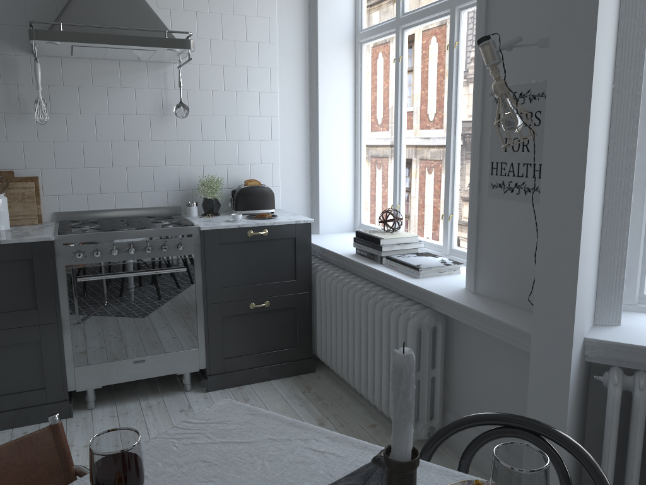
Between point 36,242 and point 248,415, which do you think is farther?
point 36,242

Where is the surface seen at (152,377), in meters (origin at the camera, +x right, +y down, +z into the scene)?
(-1.01, 0.80, 3.32)

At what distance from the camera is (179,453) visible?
4.06 ft

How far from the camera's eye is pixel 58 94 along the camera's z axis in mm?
3423

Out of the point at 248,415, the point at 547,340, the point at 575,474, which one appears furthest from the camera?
the point at 575,474

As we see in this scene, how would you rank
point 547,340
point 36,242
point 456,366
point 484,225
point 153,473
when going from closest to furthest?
point 153,473, point 547,340, point 484,225, point 456,366, point 36,242

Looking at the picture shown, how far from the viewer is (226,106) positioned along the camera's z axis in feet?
12.6

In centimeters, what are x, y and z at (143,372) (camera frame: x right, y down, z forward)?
(-106, 76, 329)

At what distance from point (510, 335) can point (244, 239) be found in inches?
69.5

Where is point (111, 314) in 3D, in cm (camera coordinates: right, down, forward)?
(-120, 41, 316)

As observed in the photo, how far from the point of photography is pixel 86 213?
358cm

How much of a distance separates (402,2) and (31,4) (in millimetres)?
2224

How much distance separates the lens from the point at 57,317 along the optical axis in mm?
3050

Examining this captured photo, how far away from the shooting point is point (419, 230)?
141 inches

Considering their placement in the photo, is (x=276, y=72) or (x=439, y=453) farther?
(x=276, y=72)

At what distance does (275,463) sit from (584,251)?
122 cm

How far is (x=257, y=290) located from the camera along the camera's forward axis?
3.50 metres

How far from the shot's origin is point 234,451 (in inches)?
49.1

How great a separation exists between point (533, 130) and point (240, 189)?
2250 mm

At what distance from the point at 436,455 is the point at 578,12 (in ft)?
6.73

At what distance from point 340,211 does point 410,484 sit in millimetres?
3599

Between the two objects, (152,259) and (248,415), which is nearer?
(248,415)

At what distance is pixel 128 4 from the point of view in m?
3.15
